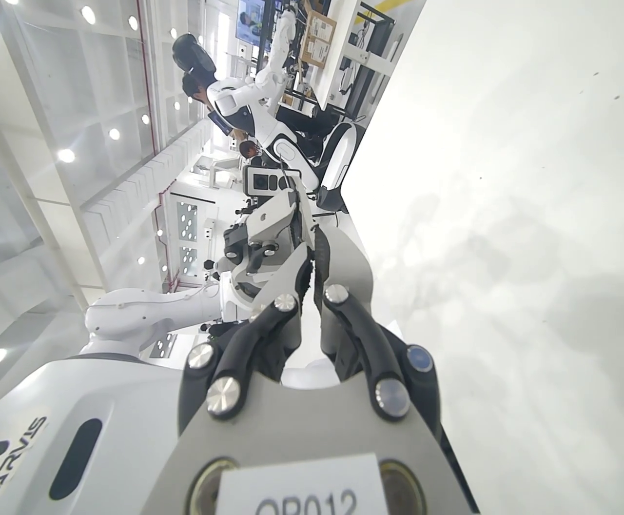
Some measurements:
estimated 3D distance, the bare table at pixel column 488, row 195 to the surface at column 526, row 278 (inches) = 3.4
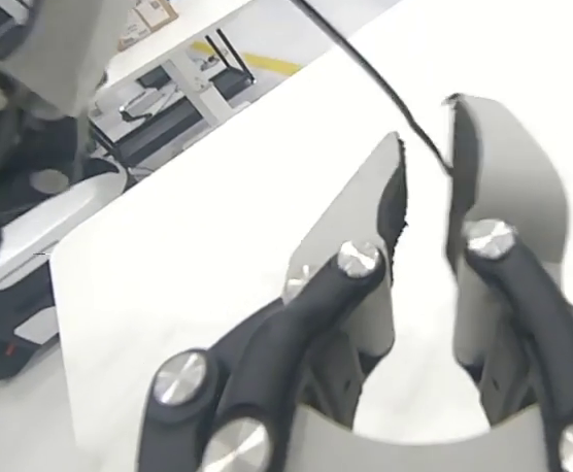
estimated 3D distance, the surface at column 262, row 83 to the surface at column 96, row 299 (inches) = 83.7
